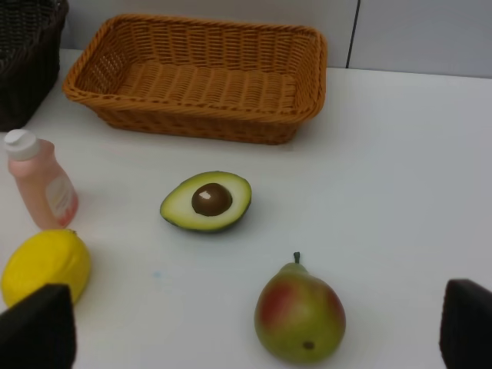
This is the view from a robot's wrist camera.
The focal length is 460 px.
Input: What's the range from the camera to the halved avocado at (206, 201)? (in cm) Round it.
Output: Approx. 45 cm.
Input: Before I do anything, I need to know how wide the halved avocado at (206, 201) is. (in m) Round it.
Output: Approx. 0.09 m.
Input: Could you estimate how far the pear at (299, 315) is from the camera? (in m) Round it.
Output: Approx. 0.35 m.
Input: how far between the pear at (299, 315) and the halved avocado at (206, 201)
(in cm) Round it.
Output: Approx. 15 cm.
